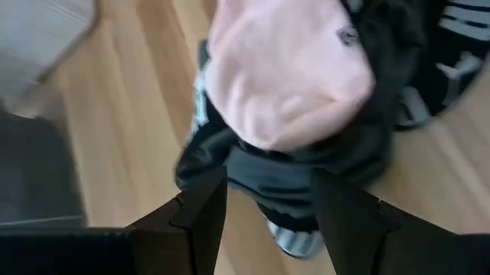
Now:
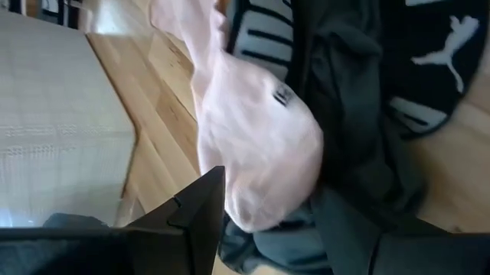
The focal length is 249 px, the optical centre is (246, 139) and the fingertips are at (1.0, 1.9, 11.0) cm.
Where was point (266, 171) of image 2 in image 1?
[296, 100]
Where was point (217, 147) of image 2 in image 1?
[239, 58]
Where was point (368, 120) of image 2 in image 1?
[393, 92]
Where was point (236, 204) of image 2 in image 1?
[250, 121]
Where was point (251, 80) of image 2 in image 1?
[321, 9]
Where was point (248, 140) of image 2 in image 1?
[278, 65]
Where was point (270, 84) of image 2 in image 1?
[340, 21]
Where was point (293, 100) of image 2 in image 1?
[356, 44]
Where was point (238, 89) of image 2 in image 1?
[303, 12]
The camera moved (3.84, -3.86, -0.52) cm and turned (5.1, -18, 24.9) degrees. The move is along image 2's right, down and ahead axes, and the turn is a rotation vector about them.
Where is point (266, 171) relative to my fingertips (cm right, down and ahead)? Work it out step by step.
Same point in image 1: (296, 100)
Lens distortion: small
With the camera's turn undone = (296, 100) rotated by (-5.1, 18, -24.9) degrees = (362, 82)
Disparity in x = 362 − 266 = 96 px
Pixels from centre = 362 − 246 = 116 px
Depth = (focal length × move right − pixels from centre × move ahead) / disparity = (249 × 3.84 − 116 × (-0.52)) / 96 = (956.16 − (-60.32)) / 96 = 1016.48 / 96 = 10.6 cm
Right of the camera = (x − centre x) × depth / focal length = (266 − 246) × 10.6 / 249 = 0.9 cm
Down from the camera = (y − centre y) × depth / focal length = (171 − 139) × 10.6 / 249 = 1.4 cm
Offset = (right, down, depth) − fingertips = (0.9, 1.4, 10.6) − (1.0, 1.9, 11.0) = (-0.1, -0.5, -0.4) cm
Would closing now pinch that exact spot? yes
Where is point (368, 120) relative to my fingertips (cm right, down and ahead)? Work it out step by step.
Same point in image 1: (393, 92)
Lens distortion: small
With the camera's turn undone = (393, 92) rotated by (-5.1, 18, -24.9) degrees = (476, 15)
Disparity in x = 476 − 368 = 108 px
Pixels from centre = 476 − 246 = 230 px
Depth = (focal length × move right − pixels from centre × move ahead) / disparity = (249 × 3.84 − 230 × (-0.52)) / 108 = (956.16 − (-119.6)) / 108 = 1075.76 / 108 = 10.0 cm
Right of the camera = (x − centre x) × depth / focal length = (368 − 246) × 10.0 / 249 = 4.9 cm
Down from the camera = (y − centre y) × depth / focal length = (120 − 139) × 10.0 / 249 = -0.8 cm
Offset = (right, down, depth) − fingertips = (4.9, -0.8, 10.0) − (1.0, 1.9, 11.0) = (3.9, -2.7, -1.0) cm
Would closing now pinch that exact spot? no
